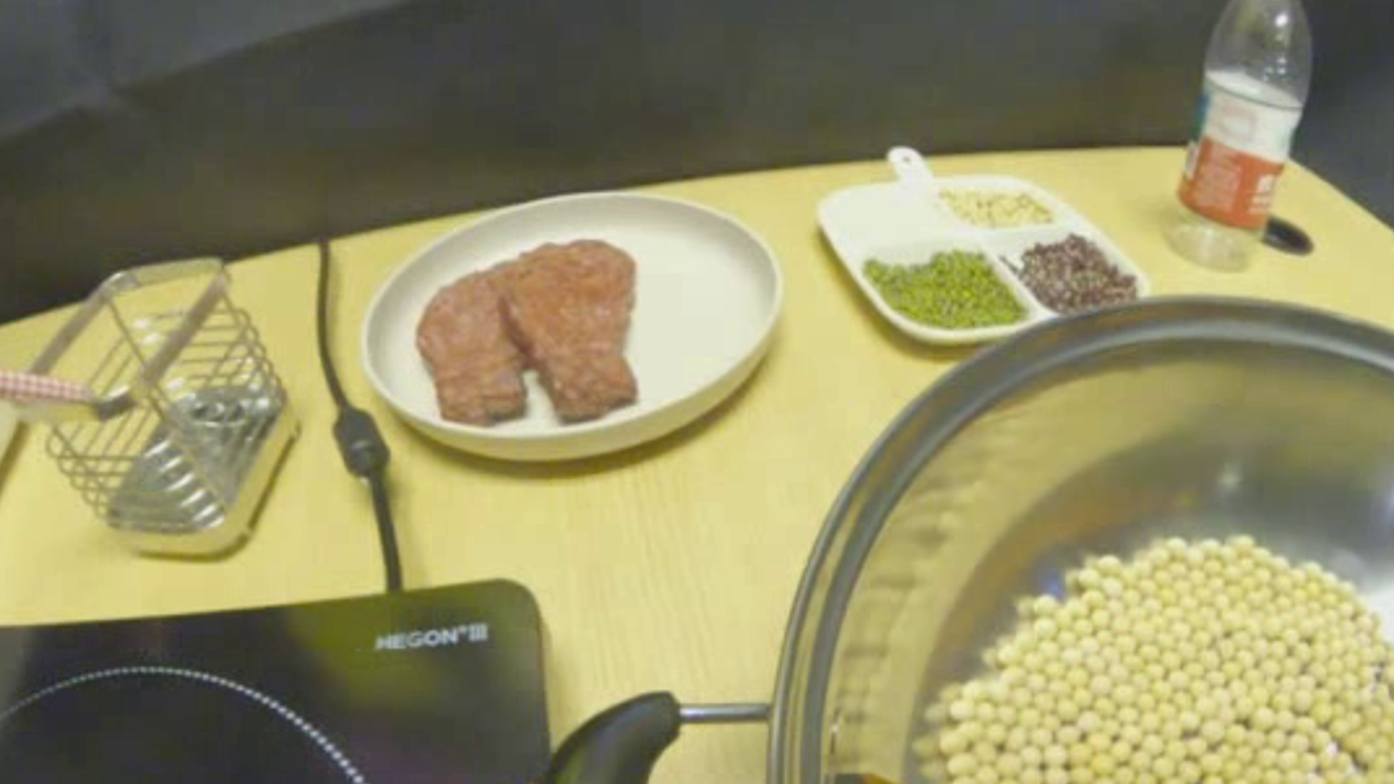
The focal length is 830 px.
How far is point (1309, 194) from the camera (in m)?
0.520
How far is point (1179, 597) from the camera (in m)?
0.220
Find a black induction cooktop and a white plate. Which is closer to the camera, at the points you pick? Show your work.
Black induction cooktop: at (155, 774), depth: about 19.5 cm
White plate: at (712, 285), depth: about 44.0 cm
Depths: 19.5 < 44.0
Closer: black induction cooktop
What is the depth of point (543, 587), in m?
0.309
